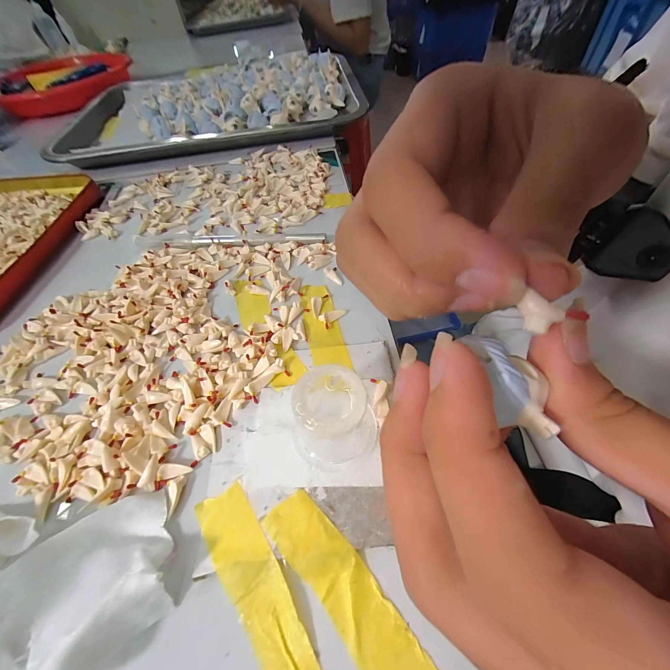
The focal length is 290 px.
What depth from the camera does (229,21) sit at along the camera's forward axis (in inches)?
27.60

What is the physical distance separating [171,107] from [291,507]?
0.453 meters

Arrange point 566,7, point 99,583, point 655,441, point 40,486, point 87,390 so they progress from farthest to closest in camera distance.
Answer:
point 566,7 > point 87,390 > point 40,486 > point 99,583 > point 655,441

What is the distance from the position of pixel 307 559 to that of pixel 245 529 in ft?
0.088

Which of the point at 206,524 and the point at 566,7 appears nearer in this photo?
the point at 206,524

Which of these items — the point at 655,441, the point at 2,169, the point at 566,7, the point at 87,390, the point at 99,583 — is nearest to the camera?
the point at 655,441

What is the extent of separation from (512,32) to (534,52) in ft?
0.498

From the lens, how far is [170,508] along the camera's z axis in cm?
12.1

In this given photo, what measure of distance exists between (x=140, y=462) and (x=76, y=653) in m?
0.059

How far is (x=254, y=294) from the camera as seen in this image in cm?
19.2

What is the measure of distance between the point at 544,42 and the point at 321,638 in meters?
2.012

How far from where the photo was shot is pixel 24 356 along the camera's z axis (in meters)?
0.170

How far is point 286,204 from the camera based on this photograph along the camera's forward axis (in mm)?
246

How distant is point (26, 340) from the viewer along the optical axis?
0.175 metres

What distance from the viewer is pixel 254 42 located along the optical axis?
0.759 meters

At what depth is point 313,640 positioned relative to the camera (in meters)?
0.098

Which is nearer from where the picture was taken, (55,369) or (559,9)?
(55,369)

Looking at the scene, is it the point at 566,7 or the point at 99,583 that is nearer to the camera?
the point at 99,583

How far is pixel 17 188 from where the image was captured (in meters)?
0.290

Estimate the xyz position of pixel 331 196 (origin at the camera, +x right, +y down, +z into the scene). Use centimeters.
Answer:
(-0.3, -12.1, 25.3)

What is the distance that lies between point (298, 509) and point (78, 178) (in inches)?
14.44

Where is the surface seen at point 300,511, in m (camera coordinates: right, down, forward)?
(-0.014, 0.071, 0.116)

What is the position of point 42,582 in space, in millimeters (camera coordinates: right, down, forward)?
(-111, 94, 109)
